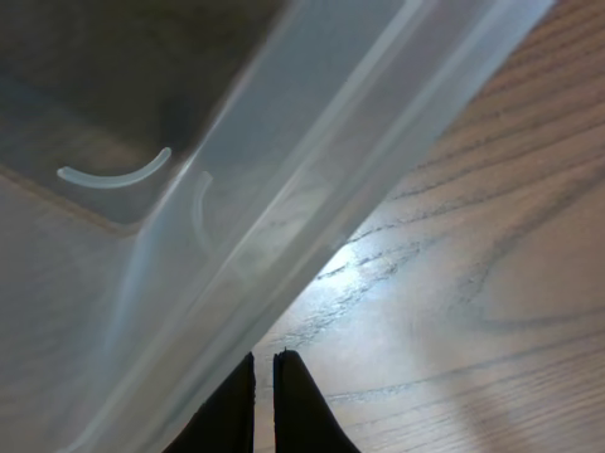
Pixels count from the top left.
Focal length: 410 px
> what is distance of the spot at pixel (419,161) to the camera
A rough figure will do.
15 cm.
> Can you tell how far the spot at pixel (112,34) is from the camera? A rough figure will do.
12 cm.
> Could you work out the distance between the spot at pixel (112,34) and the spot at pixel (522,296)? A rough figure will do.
19 cm.
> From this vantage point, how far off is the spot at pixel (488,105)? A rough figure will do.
14 cm.
